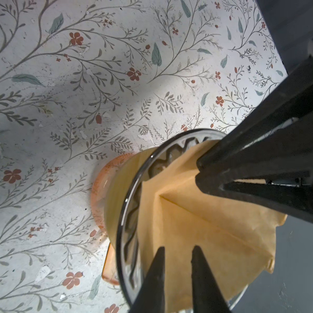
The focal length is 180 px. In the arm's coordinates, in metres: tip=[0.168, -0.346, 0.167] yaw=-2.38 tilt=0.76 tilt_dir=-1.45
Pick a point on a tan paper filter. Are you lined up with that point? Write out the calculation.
Tan paper filter: pixel (212, 230)
Where the gripper would land if it went straight down: (116, 212)
Offset right in the picture ~ 0.045 m
Offset up in the picture ~ 0.002 m
Picture right, in the arm's axes = (cos(yaw), sin(yaw)) = (cos(-2.38), sin(-2.38)) = (-0.724, -0.690)
Picture up, in the arm's axes = (-sin(yaw), cos(yaw)) = (0.690, -0.724)
Move = offset right * picture right + offset up * picture up = 0.045 * (-0.724, -0.690) + 0.002 * (0.690, -0.724) = (-0.031, -0.032) m
Target = tip + move = (0.168, -0.346) + (-0.031, -0.032) = (0.137, -0.378) m
Distance to move = sqrt((-0.031)**2 + (-0.032)**2) = 0.045 m
Lined up (within 0.02 m)? 0.045 >= 0.02, so no
